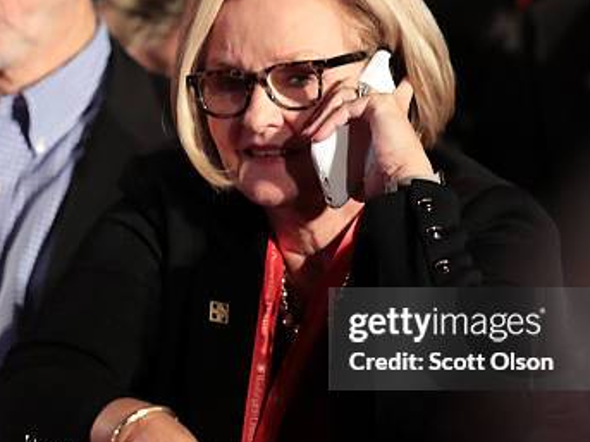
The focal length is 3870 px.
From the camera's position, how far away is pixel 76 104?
7065 mm

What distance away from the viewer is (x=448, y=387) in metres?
5.11

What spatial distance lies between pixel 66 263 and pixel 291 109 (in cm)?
104

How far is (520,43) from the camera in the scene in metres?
8.48

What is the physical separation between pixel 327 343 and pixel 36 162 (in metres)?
1.49

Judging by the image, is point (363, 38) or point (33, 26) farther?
point (33, 26)

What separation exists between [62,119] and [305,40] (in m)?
1.42

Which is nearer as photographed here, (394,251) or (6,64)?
(394,251)

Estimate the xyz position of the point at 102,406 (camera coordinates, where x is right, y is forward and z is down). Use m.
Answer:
(-0.27, 5.43, 0.26)

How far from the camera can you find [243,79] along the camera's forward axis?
5.71 m

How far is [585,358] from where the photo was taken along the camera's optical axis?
5132 millimetres

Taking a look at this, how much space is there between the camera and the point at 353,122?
5.64m

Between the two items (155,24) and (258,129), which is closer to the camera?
(258,129)

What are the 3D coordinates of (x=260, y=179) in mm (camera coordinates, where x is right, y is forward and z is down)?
(-51, 5746, -61)

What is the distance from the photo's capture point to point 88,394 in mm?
5504

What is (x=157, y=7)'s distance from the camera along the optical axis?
8122 millimetres

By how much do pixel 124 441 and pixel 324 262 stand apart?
0.74 m

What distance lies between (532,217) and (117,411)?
0.72m

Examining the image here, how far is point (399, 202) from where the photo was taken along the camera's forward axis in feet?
17.7

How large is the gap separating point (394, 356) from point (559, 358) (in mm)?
225

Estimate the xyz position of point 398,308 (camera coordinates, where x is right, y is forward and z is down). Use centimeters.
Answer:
(14, 523, 12)
